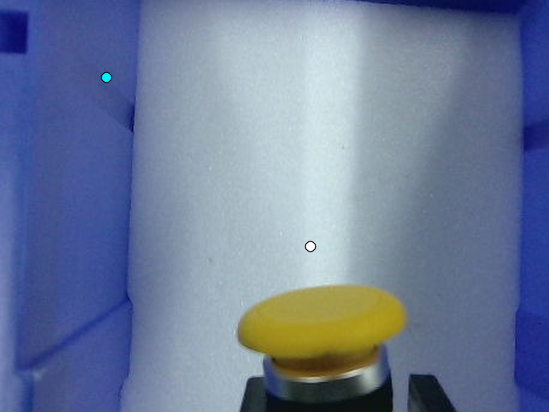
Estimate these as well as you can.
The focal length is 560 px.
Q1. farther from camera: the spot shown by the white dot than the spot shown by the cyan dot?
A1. yes

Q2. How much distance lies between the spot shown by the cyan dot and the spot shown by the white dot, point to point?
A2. roughly 4.3 inches

